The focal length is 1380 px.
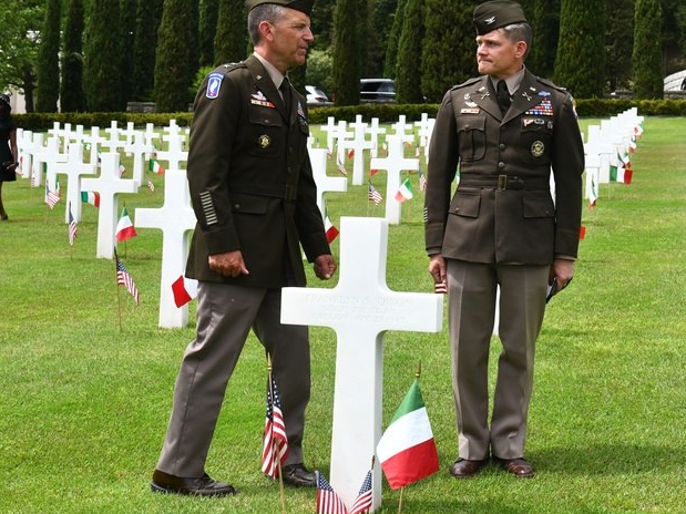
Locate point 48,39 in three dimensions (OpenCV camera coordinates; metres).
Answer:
(-11.23, -8.31, 53.30)

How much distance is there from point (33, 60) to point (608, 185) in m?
41.0

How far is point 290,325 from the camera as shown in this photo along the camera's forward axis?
5.52 meters

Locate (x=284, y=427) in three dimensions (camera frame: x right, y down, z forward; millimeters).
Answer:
(-222, 644, 5246)

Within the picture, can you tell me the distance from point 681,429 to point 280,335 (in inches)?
81.8

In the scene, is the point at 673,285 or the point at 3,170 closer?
the point at 673,285

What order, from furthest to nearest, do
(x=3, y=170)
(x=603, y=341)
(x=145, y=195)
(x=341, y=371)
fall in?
(x=145, y=195), (x=3, y=170), (x=603, y=341), (x=341, y=371)

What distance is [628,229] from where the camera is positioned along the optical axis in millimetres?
15129

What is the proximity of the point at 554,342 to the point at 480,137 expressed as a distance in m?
3.28

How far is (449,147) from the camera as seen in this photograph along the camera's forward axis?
5833mm

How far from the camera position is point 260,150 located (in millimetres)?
5411

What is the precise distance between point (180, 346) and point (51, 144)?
15418mm

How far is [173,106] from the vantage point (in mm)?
50024

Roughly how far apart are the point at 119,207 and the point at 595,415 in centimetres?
1152

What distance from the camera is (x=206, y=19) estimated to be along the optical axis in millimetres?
57607

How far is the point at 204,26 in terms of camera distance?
189ft

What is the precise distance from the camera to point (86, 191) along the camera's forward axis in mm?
13898

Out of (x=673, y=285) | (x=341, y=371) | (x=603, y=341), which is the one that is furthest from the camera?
(x=673, y=285)

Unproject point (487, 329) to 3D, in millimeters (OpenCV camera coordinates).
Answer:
(594, 299, 5678)

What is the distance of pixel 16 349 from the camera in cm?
900

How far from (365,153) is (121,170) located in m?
10.5

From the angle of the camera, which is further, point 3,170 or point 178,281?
point 3,170

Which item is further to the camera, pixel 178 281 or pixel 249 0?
pixel 178 281
